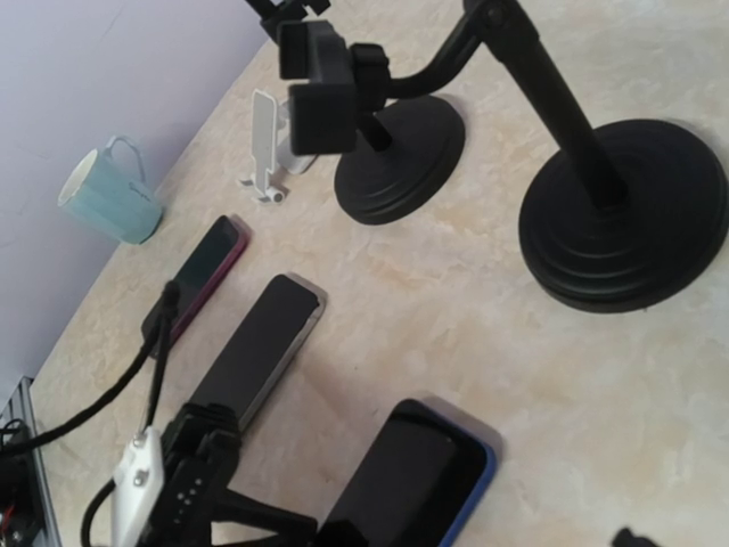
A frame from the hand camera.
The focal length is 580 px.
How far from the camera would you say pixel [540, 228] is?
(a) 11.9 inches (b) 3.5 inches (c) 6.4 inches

a

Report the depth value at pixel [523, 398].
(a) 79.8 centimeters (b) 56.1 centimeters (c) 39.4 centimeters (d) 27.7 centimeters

d

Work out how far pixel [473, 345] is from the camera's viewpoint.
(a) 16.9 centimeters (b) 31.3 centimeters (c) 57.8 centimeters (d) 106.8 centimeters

b

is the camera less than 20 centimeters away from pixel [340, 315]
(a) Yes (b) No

b

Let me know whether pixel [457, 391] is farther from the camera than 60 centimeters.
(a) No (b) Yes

a

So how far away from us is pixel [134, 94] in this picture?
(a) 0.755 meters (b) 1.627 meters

a

